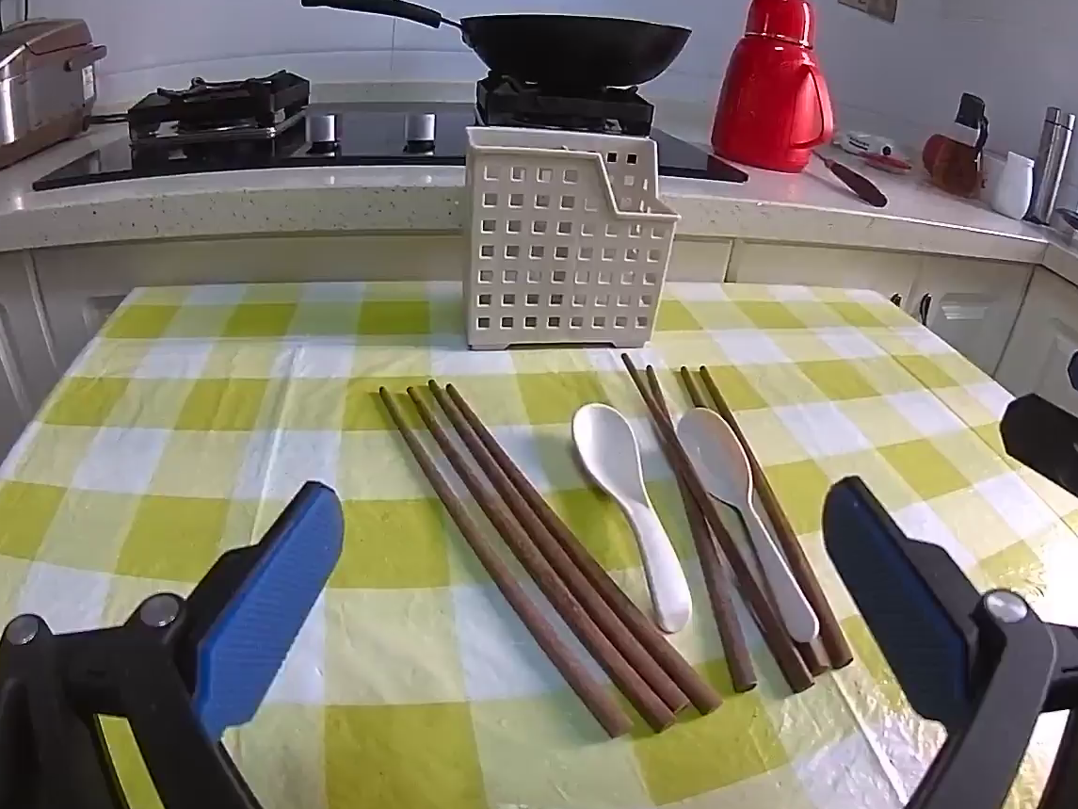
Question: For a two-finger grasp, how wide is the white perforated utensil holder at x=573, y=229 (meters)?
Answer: My estimate is 0.142 meters.

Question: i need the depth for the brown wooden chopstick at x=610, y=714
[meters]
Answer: Close to 0.182 meters.

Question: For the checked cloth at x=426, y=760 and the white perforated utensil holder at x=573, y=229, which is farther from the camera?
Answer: The white perforated utensil holder, by depth.

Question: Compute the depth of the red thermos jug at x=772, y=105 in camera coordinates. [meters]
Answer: Roughly 0.676 meters.

